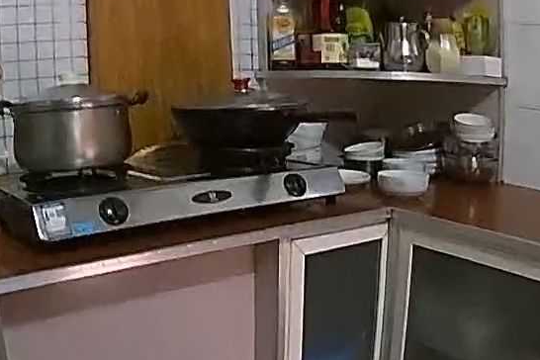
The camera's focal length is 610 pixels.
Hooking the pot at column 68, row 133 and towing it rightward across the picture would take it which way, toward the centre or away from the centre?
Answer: Toward the centre
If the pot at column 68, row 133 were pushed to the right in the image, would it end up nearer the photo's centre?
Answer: Yes
